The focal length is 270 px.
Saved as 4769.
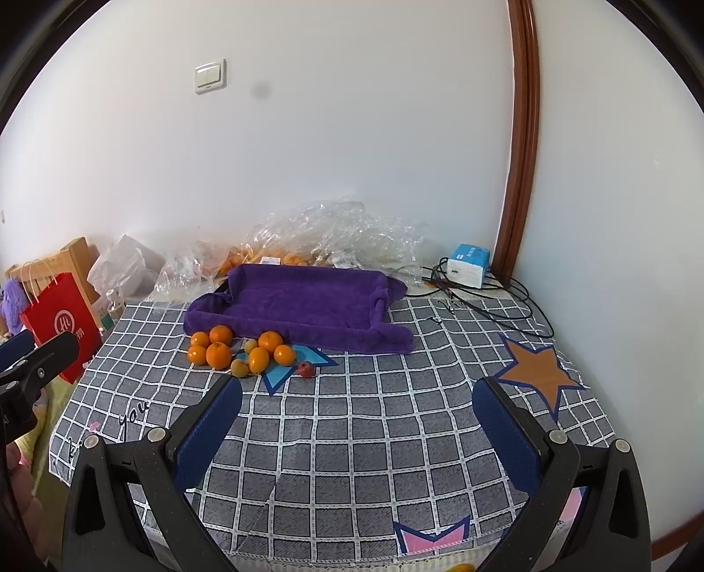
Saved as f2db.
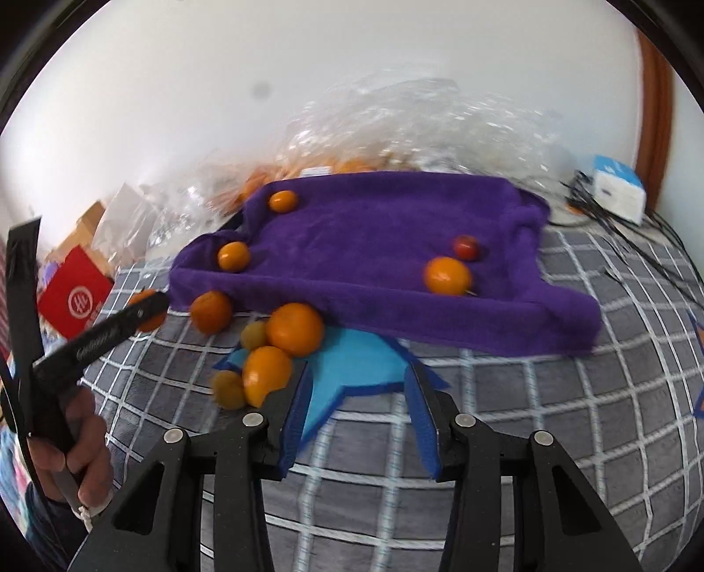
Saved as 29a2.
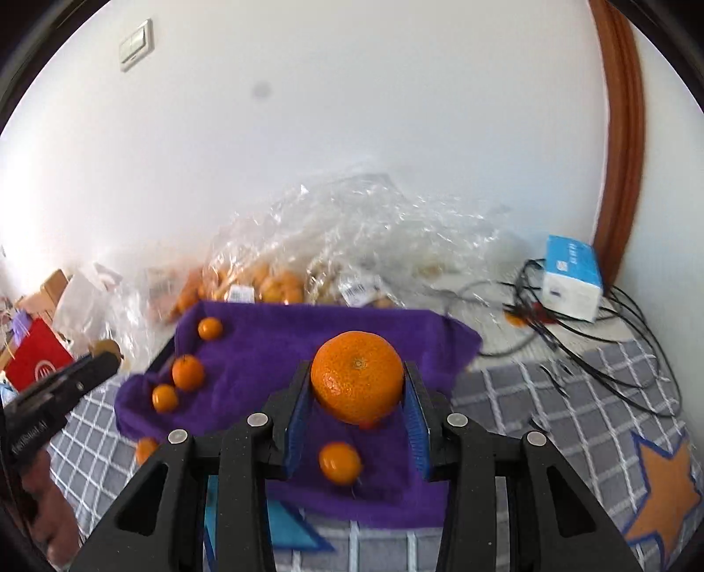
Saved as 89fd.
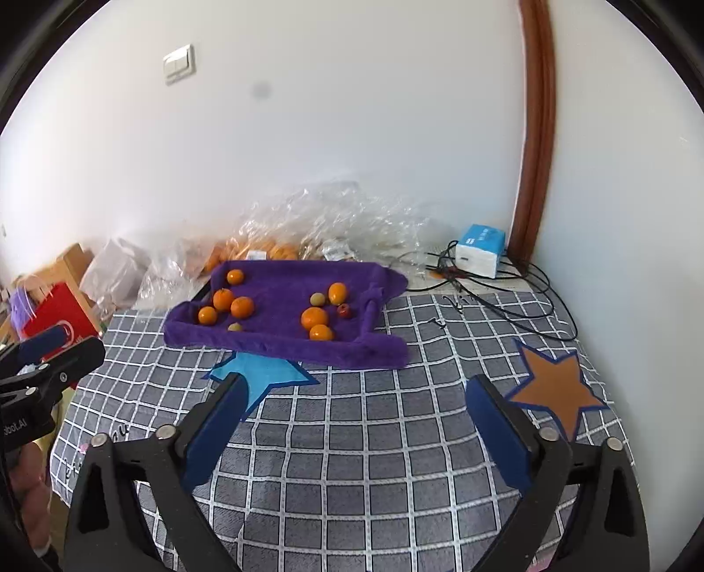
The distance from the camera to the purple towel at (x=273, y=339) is 35.3 cm.
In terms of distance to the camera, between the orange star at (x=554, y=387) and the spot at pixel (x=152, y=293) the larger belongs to the spot at pixel (x=152, y=293).
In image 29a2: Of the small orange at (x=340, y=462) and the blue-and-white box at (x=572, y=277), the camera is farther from the blue-and-white box.
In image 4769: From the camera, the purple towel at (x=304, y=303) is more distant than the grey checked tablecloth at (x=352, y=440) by 23.7 cm.
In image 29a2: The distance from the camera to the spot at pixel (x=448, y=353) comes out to 25.4 cm.
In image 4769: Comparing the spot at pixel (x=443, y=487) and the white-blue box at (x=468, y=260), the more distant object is the white-blue box at (x=468, y=260).
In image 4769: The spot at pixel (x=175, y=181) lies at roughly 58.3 cm from the camera.
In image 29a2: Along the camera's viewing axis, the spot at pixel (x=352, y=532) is 14.9 cm out.
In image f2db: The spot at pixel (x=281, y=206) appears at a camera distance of 33.5 cm.
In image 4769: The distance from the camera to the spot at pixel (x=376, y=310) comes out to 46.0 cm.
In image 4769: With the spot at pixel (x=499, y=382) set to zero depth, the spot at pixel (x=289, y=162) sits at 24.1 cm.
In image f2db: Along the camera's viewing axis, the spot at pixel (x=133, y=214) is 43.1 cm out.
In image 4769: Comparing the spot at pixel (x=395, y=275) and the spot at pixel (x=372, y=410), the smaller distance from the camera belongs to the spot at pixel (x=372, y=410).
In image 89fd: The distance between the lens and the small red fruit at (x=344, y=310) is 41.4 cm.
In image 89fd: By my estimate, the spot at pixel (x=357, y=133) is 49.3 cm from the camera.
